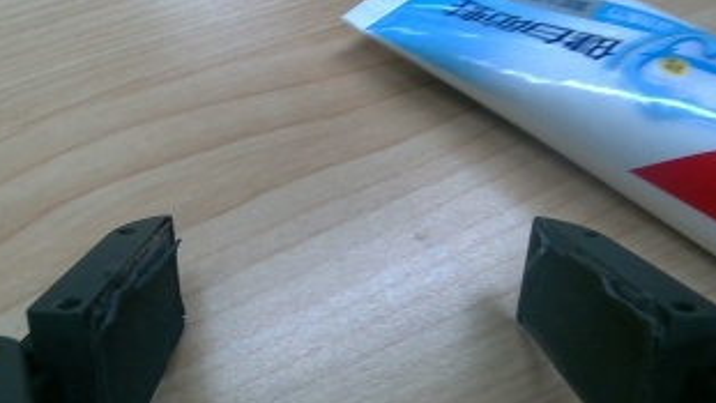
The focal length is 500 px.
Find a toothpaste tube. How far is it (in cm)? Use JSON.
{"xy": [671, 111], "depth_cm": 10.0}
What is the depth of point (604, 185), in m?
0.122
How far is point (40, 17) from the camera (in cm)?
14.0
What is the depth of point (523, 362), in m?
0.104
